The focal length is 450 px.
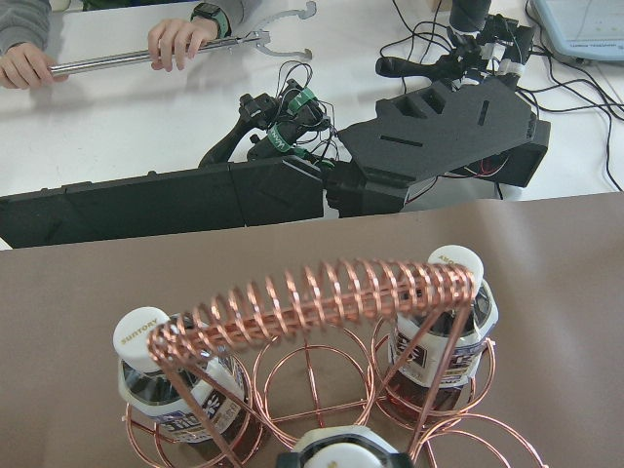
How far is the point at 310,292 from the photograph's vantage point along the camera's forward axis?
119 mm

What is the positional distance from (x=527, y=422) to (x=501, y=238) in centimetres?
19.5

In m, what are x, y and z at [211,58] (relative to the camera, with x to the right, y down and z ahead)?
(-0.195, -0.344, 0.873)

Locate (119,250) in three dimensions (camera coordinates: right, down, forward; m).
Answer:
(-0.219, 0.015, 0.514)

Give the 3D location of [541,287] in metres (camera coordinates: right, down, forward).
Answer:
(0.239, 0.053, 0.473)

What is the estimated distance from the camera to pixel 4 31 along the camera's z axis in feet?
2.559

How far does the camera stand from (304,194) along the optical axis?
57.0 centimetres

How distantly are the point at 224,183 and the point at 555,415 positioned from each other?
1.340 ft

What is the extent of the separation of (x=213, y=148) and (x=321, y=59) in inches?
12.57

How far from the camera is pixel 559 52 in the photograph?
2.663 feet

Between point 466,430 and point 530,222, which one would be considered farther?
point 530,222

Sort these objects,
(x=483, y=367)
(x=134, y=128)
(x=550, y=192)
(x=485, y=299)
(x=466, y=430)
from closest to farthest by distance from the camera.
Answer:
(x=485, y=299)
(x=466, y=430)
(x=483, y=367)
(x=550, y=192)
(x=134, y=128)

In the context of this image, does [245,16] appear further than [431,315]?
Yes

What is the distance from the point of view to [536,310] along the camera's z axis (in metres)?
0.459

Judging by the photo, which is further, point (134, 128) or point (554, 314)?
point (134, 128)

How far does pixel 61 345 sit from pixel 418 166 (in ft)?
1.410

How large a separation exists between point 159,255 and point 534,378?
40.4 centimetres

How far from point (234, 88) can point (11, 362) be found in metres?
0.566

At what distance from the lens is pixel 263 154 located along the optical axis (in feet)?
2.057

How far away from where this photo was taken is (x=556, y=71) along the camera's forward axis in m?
0.822

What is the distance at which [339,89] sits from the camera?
2.665 ft

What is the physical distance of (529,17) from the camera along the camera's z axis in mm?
916

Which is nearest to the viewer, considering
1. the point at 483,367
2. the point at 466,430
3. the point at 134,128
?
the point at 466,430
